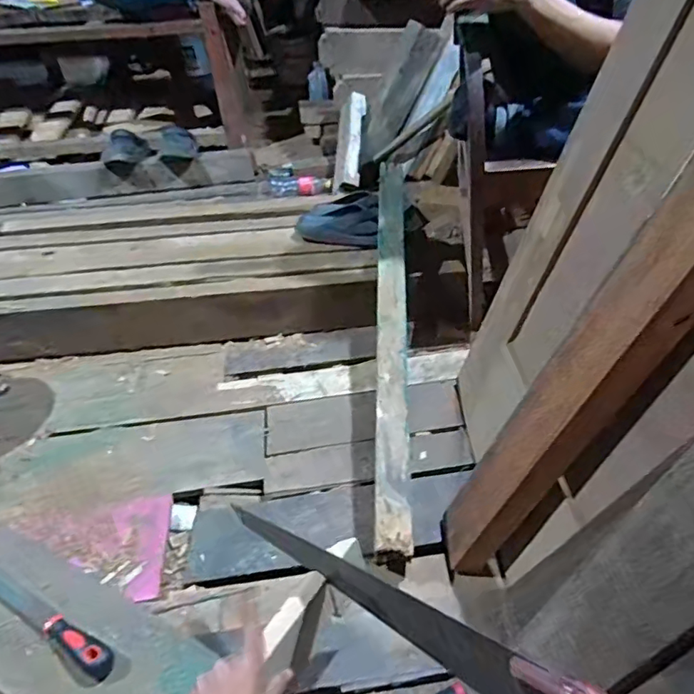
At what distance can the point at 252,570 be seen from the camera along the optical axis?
81.5 centimetres

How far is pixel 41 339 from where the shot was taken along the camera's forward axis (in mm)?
1173

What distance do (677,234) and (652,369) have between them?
141 millimetres

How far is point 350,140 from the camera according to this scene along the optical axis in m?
1.69

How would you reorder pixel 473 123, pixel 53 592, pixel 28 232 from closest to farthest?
pixel 53 592 < pixel 473 123 < pixel 28 232

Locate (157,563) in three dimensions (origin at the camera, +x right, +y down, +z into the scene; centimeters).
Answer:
(-29.5, 34.3, 83.0)

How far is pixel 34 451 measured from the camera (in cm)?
101.6

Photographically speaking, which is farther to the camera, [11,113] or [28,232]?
[11,113]

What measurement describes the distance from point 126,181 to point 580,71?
153.7 cm

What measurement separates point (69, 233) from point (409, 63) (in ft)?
3.71

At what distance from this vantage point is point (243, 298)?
1.18 meters

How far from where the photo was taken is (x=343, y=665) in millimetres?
666

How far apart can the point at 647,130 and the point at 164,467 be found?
929mm

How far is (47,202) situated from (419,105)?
4.131 feet

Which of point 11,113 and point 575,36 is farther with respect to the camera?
point 11,113

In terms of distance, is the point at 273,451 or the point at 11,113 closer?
the point at 273,451

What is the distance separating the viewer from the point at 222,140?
204.7 centimetres

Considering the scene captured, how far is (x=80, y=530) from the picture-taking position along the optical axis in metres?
0.87

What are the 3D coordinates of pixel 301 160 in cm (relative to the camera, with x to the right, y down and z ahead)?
(-16.6, -70.9, 202.1)

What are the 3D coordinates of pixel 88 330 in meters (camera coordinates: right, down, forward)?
(-0.561, -0.033, 1.185)

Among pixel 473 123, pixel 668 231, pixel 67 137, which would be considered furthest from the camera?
pixel 67 137

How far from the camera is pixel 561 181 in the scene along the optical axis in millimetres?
751

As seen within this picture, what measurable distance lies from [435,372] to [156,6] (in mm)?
1718
